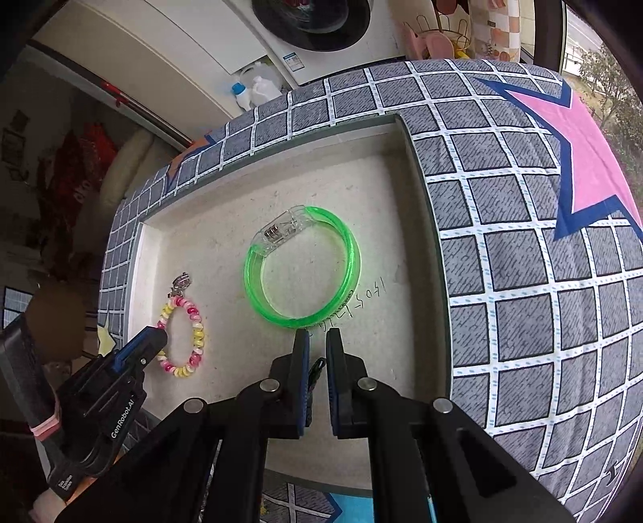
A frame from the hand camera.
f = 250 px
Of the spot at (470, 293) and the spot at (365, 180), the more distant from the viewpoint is the spot at (365, 180).
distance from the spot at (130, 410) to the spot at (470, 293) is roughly 0.228 m
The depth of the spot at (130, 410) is 0.115 m.
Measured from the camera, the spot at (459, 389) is 0.107 m away.
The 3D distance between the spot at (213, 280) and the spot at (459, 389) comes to 0.195 m.
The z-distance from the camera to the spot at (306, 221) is 0.162 m.
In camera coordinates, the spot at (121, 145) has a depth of 0.786 m.
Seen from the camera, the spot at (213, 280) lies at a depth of 0.196 m.
